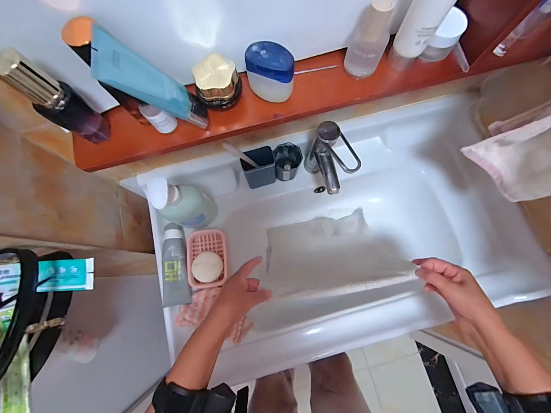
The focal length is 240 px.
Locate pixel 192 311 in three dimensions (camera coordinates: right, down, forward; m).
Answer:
(-0.170, 0.217, 0.497)

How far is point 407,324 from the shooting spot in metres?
0.49

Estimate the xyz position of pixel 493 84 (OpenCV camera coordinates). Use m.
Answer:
(0.469, -0.263, 0.522)

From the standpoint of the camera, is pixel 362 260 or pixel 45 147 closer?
pixel 45 147

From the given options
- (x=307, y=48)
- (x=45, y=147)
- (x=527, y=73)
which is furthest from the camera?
(x=527, y=73)

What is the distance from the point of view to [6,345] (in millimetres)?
280

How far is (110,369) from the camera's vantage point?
2.195 feet

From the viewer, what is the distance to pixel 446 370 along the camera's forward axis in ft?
3.81

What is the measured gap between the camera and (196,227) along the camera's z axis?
1.772 ft

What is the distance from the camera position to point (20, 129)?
1.153 feet

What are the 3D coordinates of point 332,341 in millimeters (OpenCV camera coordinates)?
(120, 287, 513)

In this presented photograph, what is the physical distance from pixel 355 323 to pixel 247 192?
1.251 feet

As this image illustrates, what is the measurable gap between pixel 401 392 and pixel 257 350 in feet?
3.23

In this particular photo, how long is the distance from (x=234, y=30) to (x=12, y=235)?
0.38 m

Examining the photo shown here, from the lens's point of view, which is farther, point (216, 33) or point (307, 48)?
point (307, 48)

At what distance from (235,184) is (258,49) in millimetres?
356

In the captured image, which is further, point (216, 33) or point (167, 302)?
point (167, 302)

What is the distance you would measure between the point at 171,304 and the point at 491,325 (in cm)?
52.6

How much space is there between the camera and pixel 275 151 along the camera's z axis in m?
0.53

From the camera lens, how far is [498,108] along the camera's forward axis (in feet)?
1.72

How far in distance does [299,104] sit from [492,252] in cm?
55.5

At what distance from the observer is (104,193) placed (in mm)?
501

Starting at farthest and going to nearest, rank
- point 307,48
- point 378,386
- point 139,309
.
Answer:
1. point 378,386
2. point 139,309
3. point 307,48
